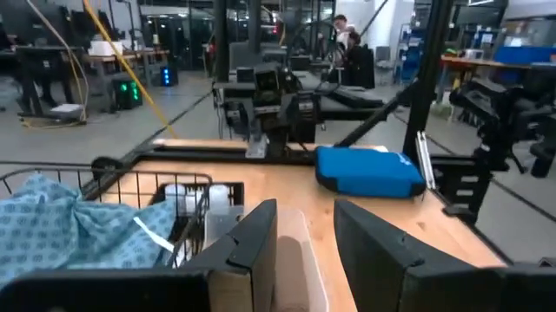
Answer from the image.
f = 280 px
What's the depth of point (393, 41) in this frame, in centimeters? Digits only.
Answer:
511.3
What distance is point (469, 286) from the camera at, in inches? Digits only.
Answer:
1.6
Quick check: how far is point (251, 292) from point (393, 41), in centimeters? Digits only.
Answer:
589.1
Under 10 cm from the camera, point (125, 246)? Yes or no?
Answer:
no
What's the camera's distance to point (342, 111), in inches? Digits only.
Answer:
47.5
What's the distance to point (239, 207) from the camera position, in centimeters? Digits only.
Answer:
41.3
